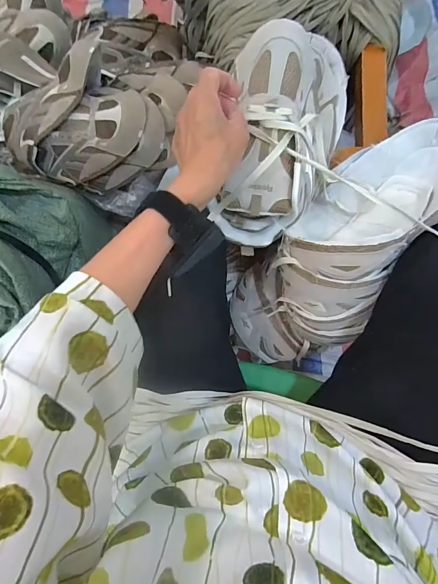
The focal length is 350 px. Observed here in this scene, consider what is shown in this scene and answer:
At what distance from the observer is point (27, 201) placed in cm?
50.7

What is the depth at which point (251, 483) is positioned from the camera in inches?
10.91

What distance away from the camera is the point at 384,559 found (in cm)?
24.9

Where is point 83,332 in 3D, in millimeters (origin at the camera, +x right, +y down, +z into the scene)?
(-95, 28, 244)

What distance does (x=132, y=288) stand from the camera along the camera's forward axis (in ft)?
0.925

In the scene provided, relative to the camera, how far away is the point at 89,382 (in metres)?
0.255

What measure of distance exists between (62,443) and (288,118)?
371 mm

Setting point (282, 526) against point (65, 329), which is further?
point (282, 526)

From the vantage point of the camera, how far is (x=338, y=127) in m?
0.459

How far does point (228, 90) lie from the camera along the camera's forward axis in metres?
0.348

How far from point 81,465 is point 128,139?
0.488 metres

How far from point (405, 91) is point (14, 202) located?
0.821 meters

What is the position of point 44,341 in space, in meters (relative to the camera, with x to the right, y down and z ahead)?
(-0.116, 0.033, 0.232)

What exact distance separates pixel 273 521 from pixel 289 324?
263 mm

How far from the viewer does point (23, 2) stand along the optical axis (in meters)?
0.617

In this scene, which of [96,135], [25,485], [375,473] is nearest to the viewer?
[25,485]

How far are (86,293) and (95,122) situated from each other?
1.389 feet

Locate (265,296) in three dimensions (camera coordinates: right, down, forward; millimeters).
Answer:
(66, 7, 497)

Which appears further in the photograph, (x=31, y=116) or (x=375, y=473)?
(x=31, y=116)

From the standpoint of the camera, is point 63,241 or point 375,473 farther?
point 63,241

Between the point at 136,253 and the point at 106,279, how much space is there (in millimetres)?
31

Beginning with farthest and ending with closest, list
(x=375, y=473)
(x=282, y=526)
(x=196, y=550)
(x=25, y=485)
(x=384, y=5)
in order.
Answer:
(x=384, y=5) → (x=375, y=473) → (x=282, y=526) → (x=196, y=550) → (x=25, y=485)

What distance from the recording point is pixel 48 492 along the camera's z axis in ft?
0.593
